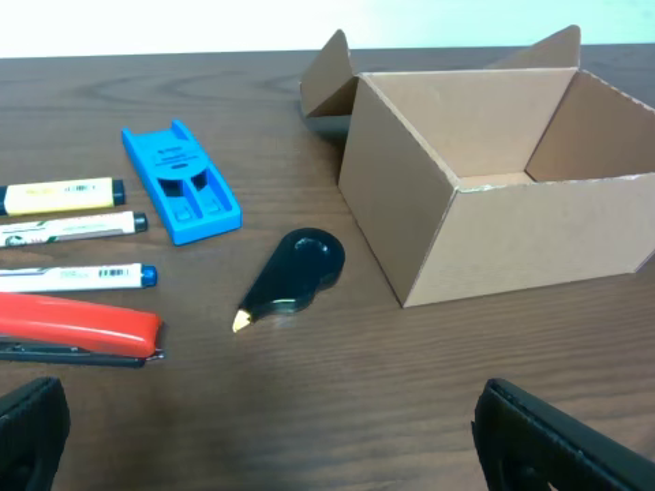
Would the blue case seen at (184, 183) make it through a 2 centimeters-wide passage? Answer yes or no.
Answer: no
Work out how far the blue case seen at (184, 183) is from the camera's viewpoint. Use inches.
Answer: Roughly 13.1 inches from the viewpoint.
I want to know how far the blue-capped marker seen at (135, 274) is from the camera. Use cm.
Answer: Roughly 28.0 centimeters from the viewpoint.
